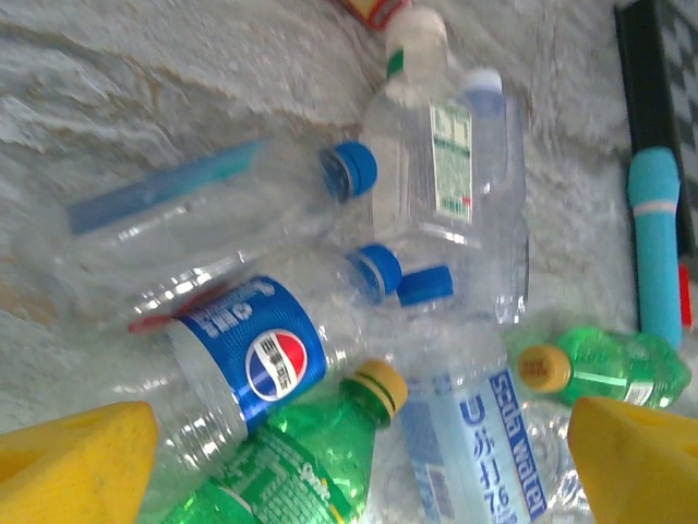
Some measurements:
(1) If the true camera distance of the blue cap at pixel column 428, row 284 were mistakenly recorded as the distance of the green bottle at pixel column 301, row 472, would the recorded value for the green bottle at pixel column 301, row 472 be too low or too high?
Solution: Too high
(2) If a robot wrongly reported which side of the blue cap at pixel column 428, row 284 the green bottle at pixel column 301, row 472 is on, what did it report, left or right?
Solution: Right
(3) Would `dist(the green bottle at pixel column 301, row 472) < dist(the blue cap at pixel column 428, row 284)` evaluate to true, with dist measured from the camera?
Solution: Yes
(4) If columns are counted from the image's right edge, is the green bottle at pixel column 301, row 472's column number minus the blue cap at pixel column 428, row 284's negative or positive?
Solution: Positive
